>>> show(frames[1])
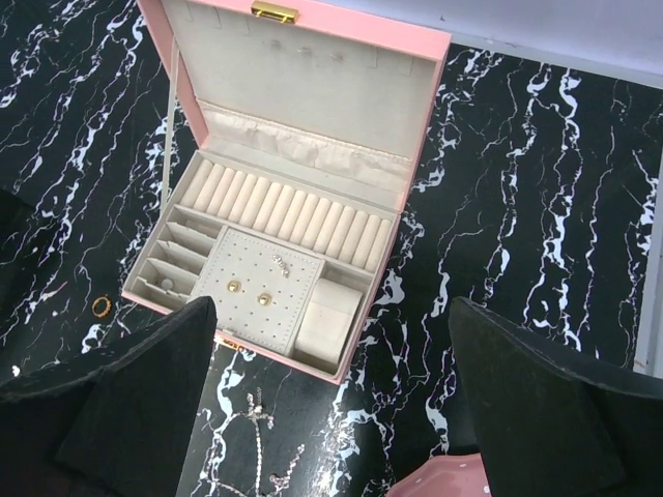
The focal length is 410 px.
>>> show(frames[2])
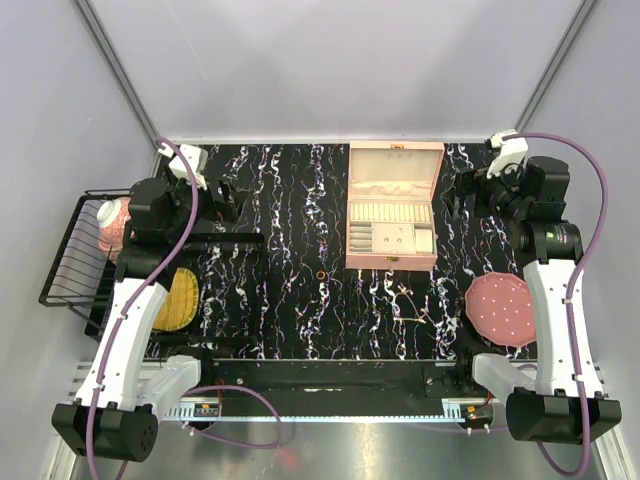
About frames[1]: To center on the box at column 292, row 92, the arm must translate left.
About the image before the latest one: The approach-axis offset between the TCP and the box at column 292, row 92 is 24.5 cm.
